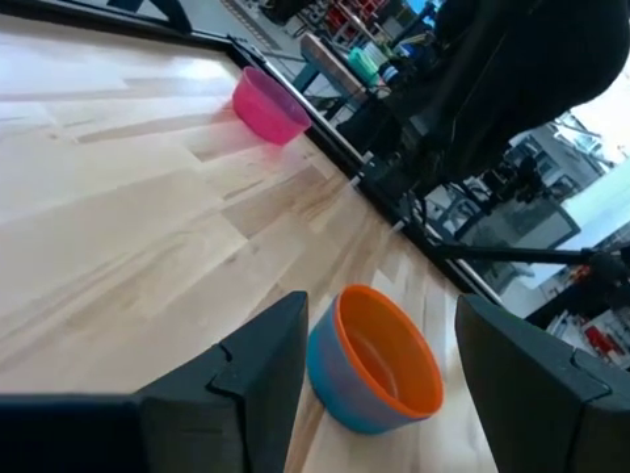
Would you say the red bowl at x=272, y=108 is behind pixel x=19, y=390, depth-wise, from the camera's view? Yes.
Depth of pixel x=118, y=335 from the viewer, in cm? That's 26.1 cm.
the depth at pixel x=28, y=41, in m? Maybe 0.375 m.
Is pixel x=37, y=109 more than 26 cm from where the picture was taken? Yes.
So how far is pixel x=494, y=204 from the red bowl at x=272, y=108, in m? Roughly 1.480 m in a straight line.
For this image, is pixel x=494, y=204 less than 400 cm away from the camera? Yes.
